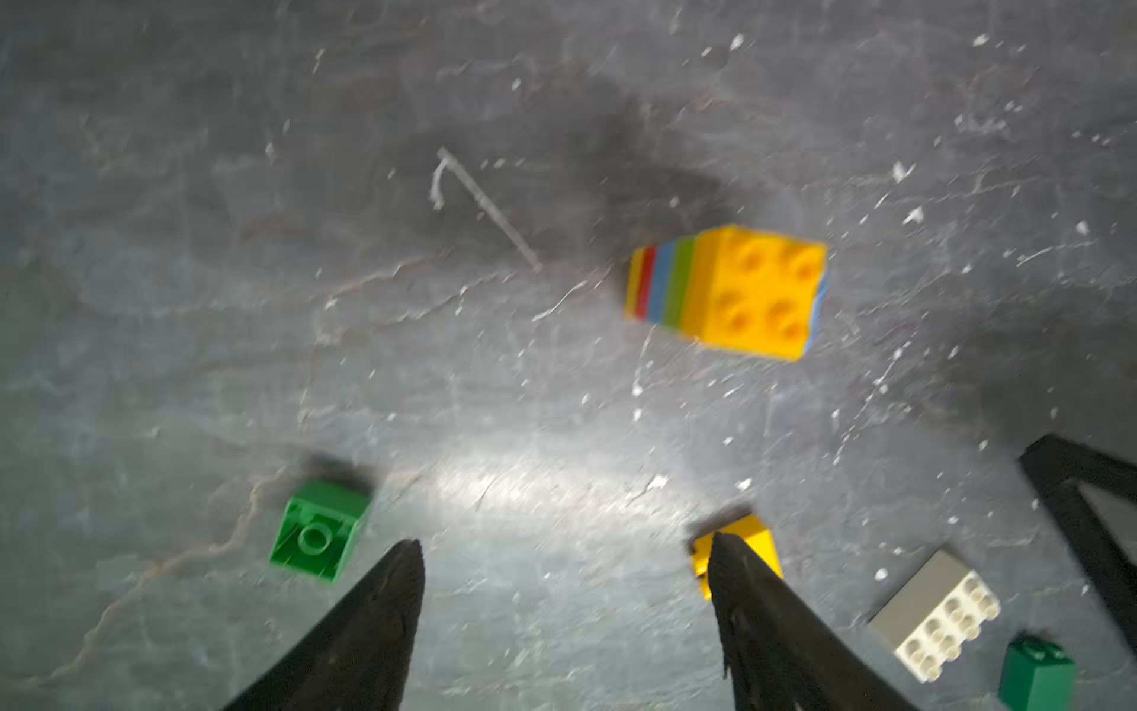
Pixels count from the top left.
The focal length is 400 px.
Input: Is it the dark green brick at (x=1036, y=673) or the assembled column that's closer to the camera?
Output: The assembled column
Input: Looking at this picture, how long is the white oblong brick at (x=934, y=615)?
Output: 6.6 centimetres
